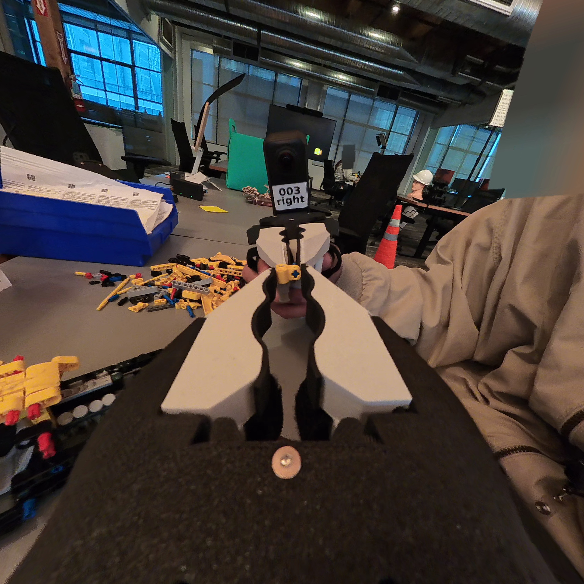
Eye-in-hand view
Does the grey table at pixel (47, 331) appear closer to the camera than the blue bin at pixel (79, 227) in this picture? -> yep
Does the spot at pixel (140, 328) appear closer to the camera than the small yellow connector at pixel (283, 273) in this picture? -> nope
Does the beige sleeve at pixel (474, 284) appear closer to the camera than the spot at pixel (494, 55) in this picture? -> yep
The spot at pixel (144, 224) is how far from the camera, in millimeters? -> 442
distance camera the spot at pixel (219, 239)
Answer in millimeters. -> 625
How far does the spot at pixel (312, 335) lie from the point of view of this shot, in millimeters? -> 353
